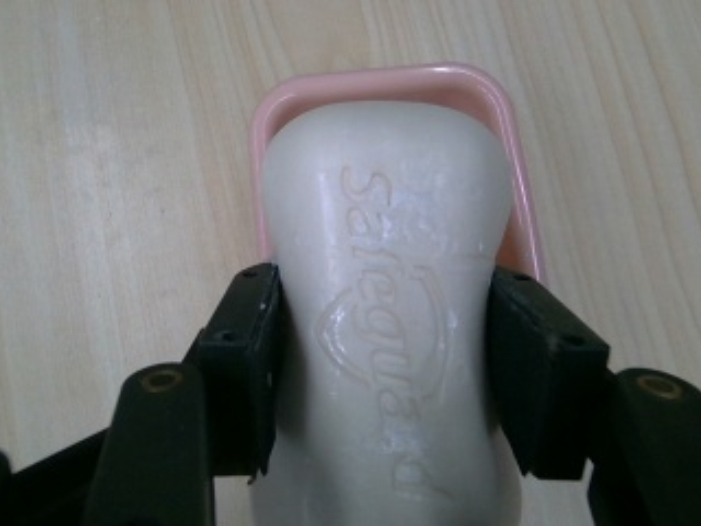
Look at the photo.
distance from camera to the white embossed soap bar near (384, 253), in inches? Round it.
approximately 3 in
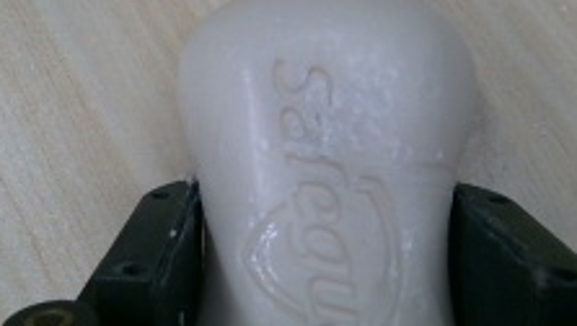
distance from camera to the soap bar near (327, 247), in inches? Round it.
approximately 3 in
